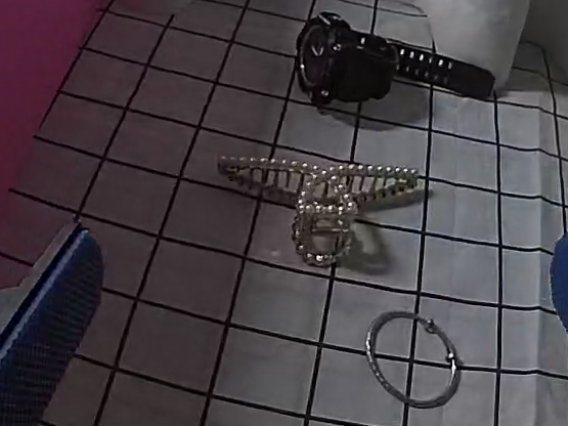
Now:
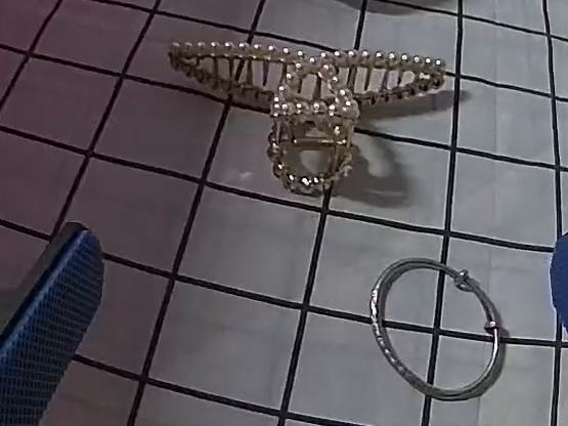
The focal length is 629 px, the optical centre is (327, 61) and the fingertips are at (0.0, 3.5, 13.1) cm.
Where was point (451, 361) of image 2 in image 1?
[422, 382]
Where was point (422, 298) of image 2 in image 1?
[401, 338]
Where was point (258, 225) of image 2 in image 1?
[285, 288]
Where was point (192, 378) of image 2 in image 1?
[243, 392]
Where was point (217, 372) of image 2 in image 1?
[260, 388]
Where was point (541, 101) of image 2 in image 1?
[490, 196]
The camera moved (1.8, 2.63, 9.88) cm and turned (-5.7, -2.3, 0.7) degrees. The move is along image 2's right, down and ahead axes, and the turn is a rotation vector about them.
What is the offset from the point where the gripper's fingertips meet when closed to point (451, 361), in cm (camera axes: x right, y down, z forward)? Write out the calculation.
Same point in image 1: (422, 382)
Lens distortion: too large to triangulate
Depth by eye: about 20.2 cm
Right of the camera: about 4.4 cm
Down from the camera: about 10.6 cm
Offset = (right, down, depth) - fingertips = (4.4, 10.6, 20.2) - (0.0, 3.5, 13.1) = (4.4, 7.1, 7.1) cm
Between the fingers? no
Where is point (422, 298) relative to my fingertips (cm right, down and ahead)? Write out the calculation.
Same point in image 1: (401, 338)
Lens distortion: too large to triangulate
Depth by eye: about 21.7 cm
Right of the camera: about 3.5 cm
Down from the camera: about 8.7 cm
Offset = (right, down, depth) - fingertips = (3.5, 8.7, 21.7) - (0.0, 3.5, 13.1) = (3.5, 5.2, 8.6) cm
Between the fingers? no
